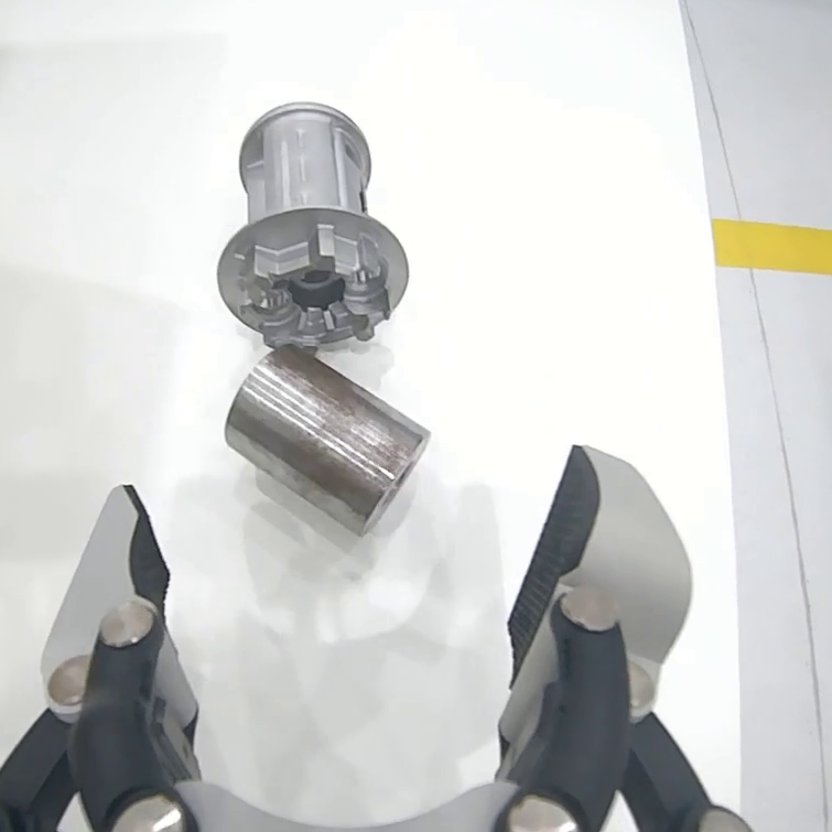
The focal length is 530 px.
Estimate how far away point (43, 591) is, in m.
0.174
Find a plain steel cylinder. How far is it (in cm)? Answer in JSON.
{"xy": [301, 421], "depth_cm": 14.5}
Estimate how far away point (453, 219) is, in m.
0.207
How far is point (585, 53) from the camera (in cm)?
22.9
